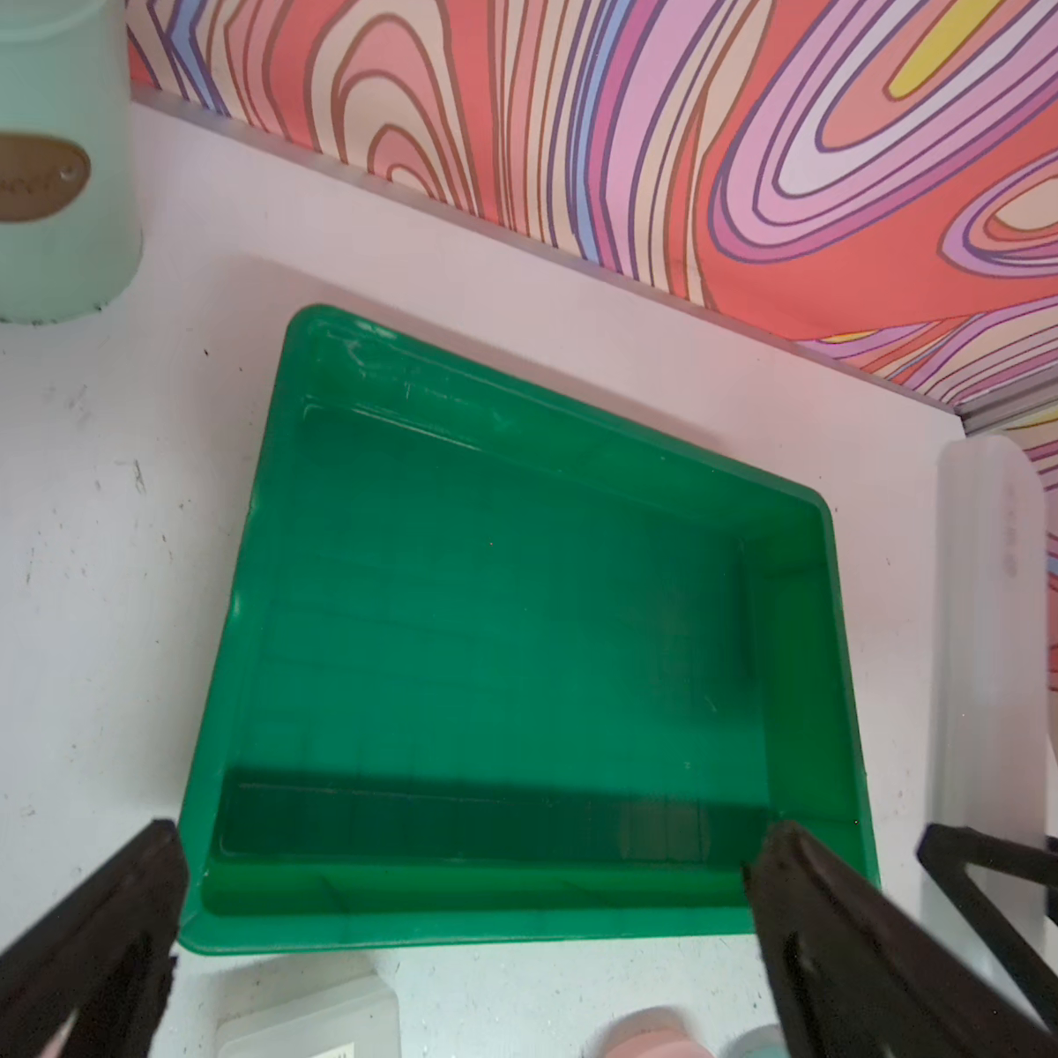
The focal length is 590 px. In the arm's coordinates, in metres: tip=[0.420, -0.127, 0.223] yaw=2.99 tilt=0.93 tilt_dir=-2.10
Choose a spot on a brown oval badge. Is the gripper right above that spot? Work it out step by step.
Brown oval badge: at (15, 178)
Where the gripper would land: (269, 798)
Gap right in the image ≈ -0.123 m
Gap up in the image ≈ 0.196 m
Image right, in the arm's axes = (cos(yaw), sin(yaw)) = (cos(2.99), sin(2.99)) = (-0.989, 0.151)
Image up, in the arm's axes = (-sin(yaw), cos(yaw)) = (-0.151, -0.989)
Move = gap right × image right + gap up × image up = -0.123 × (-0.989, 0.151) + 0.196 × (-0.151, -0.989) = (0.092, -0.212) m
Goal = tip + move = (0.420, -0.127) + (0.092, -0.212) = (0.512, -0.339) m
Length of the move = √(0.092² + (-0.212)²) = 0.231 m
Lined up (within 0.02 m)? 0.231 ≥ 0.02, so no
